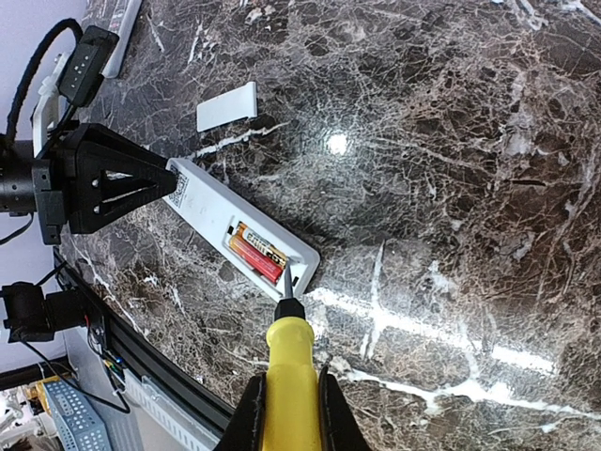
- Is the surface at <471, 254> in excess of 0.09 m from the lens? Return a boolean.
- True
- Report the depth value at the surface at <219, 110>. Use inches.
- 9.1 in.
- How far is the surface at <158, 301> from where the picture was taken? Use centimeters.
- 30.9 cm.
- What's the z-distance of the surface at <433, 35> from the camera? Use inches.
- 5.6 in.
